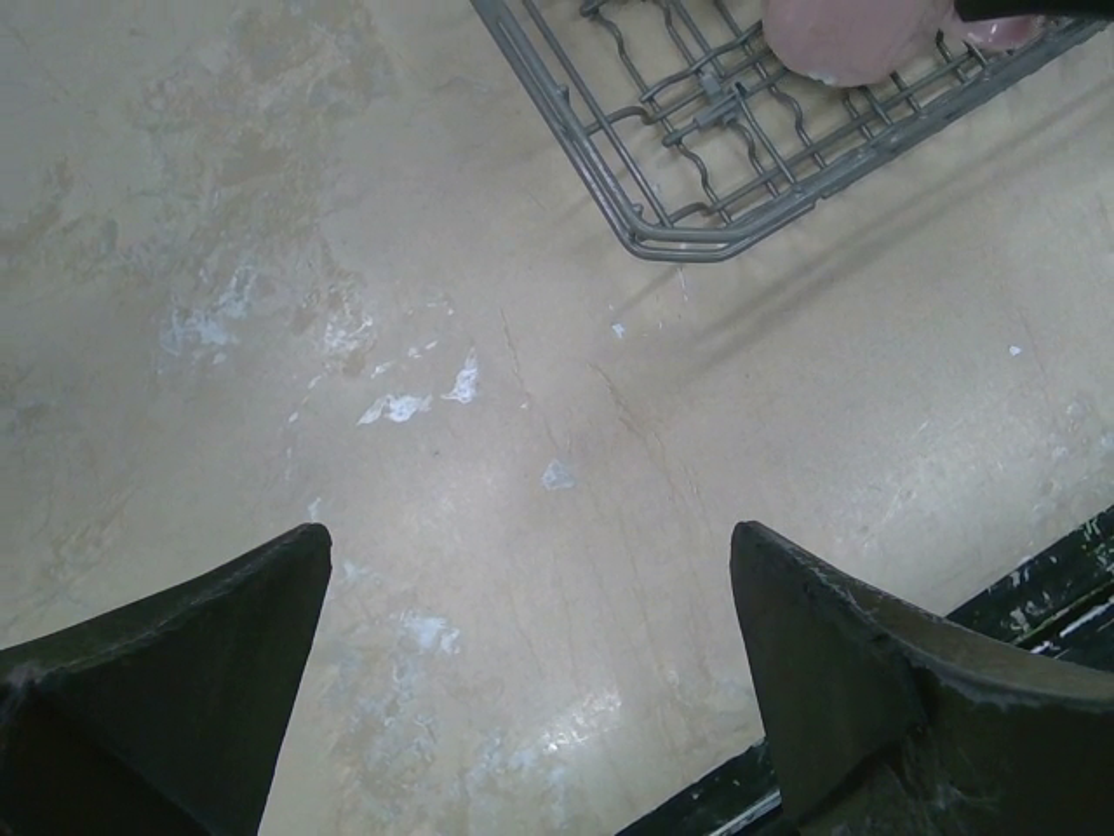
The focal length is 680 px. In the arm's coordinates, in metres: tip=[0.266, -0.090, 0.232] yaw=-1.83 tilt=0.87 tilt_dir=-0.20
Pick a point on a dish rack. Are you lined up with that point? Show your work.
Dish rack: pixel (702, 147)
Where the gripper would land, going straight down: (571, 485)
Offset right in the image ≈ 0.069 m
Offset up in the image ≈ 0.181 m
Image right, in the arm's axes = (cos(yaw), sin(yaw)) = (cos(-1.83), sin(-1.83)) = (-0.256, -0.967)
Image up, in the arm's axes = (-sin(yaw), cos(yaw)) = (0.967, -0.256)
Move = offset right × image right + offset up × image up = 0.069 × (-0.256, -0.967) + 0.181 × (0.967, -0.256) = (0.157, -0.113) m
New position = tip + move = (0.266, -0.090) + (0.157, -0.113) = (0.423, -0.203) m
Length of the move = √(0.157² + (-0.113)²) = 0.193 m
Lined up (within 0.02 m)? 0.193 ≥ 0.02, so no
